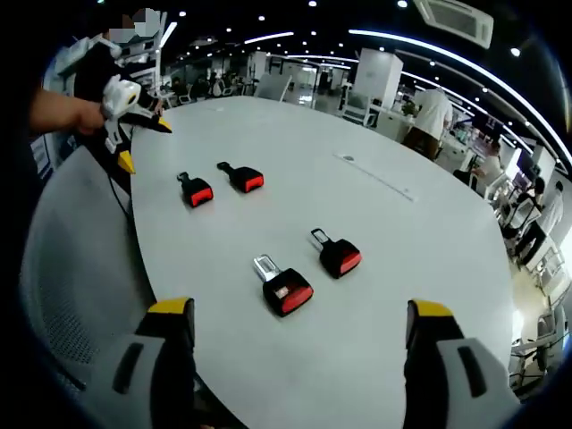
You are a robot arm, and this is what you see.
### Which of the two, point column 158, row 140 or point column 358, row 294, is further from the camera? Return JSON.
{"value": "point column 158, row 140"}

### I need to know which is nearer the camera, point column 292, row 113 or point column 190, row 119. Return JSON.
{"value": "point column 190, row 119"}

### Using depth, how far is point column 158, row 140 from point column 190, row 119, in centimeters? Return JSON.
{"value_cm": 33}

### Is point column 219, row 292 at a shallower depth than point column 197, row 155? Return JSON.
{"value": true}

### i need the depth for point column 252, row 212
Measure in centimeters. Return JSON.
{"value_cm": 33}

